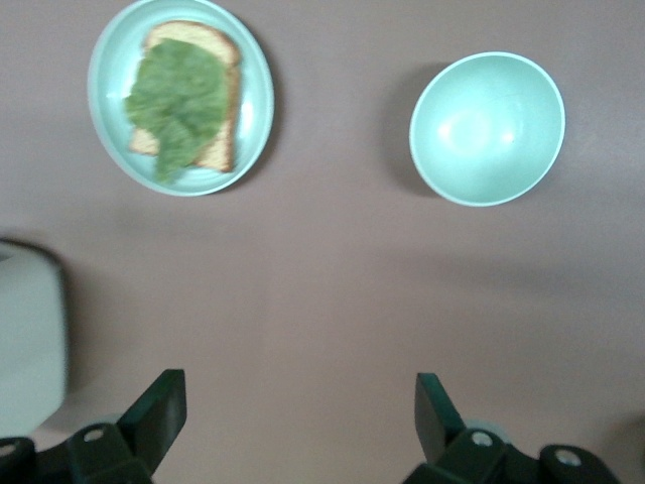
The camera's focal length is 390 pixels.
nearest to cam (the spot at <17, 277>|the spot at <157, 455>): The spot at <157, 455>
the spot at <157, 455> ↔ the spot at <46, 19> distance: 50.4 centimeters
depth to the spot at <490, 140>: 39.6 centimeters
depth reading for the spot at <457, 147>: 40.1 centimeters
